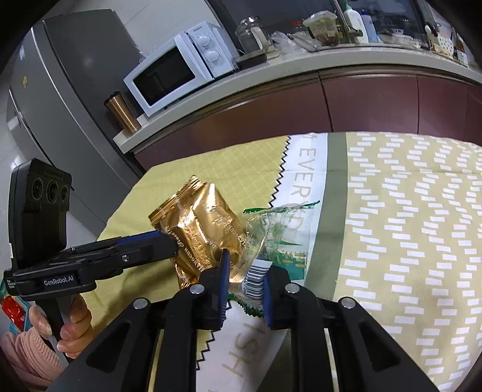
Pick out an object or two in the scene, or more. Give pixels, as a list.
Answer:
- patterned cloth (406, 211)
- clear wrapper (265, 229)

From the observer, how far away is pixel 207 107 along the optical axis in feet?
1.587

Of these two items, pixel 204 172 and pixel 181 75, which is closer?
pixel 204 172

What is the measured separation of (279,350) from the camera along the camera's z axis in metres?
0.091

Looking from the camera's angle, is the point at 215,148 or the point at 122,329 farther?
the point at 215,148

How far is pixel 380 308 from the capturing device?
80 millimetres

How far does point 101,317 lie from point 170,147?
580mm

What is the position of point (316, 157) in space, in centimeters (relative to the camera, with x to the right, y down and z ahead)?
(8.1, -5.5, 18.3)

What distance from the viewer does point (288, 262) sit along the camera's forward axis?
120 millimetres

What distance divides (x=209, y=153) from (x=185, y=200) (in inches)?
7.27

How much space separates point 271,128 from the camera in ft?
1.668

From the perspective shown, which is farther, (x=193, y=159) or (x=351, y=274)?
(x=193, y=159)

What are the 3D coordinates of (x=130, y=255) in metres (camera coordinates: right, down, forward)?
(-0.067, 0.028, 0.094)

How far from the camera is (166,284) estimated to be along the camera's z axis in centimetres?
16.4

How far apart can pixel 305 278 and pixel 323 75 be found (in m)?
0.492

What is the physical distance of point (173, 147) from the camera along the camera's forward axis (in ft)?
1.977

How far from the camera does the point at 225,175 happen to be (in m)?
0.240

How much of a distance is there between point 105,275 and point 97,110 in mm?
815
